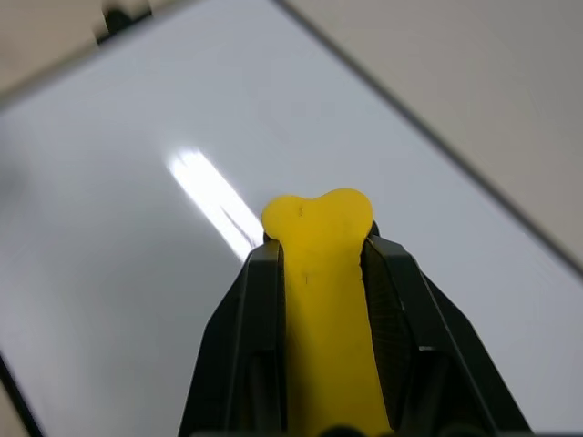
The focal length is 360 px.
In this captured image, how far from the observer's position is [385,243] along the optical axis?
0.093 m

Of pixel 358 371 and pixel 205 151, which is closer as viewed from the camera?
pixel 358 371

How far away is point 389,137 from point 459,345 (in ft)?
0.362

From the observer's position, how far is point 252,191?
0.144m

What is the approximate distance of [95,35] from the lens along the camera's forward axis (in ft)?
0.566

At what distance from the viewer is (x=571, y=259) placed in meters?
0.146

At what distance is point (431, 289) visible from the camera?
7.2cm

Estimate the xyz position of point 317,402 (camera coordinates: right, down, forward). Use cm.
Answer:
(0.7, 4.2, 8.1)

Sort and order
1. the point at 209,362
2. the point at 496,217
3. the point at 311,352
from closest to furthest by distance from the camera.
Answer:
the point at 209,362, the point at 311,352, the point at 496,217

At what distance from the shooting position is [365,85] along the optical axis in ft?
0.558

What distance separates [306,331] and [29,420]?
0.320 ft

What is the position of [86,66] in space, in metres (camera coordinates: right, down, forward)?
(-0.095, -0.072, 0.167)

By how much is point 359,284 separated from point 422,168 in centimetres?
7.9

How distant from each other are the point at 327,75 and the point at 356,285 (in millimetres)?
112

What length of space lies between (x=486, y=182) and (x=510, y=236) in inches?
1.04

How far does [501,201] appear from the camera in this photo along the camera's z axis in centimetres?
15.3

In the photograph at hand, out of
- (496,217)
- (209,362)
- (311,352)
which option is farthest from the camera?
(496,217)

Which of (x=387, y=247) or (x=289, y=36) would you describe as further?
(x=289, y=36)

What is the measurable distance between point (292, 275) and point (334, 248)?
13 mm

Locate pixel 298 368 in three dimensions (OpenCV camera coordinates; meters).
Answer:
(0.003, 0.036, 0.085)

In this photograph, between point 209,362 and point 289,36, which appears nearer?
point 209,362

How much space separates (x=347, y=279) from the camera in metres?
0.093

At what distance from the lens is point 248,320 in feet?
0.215
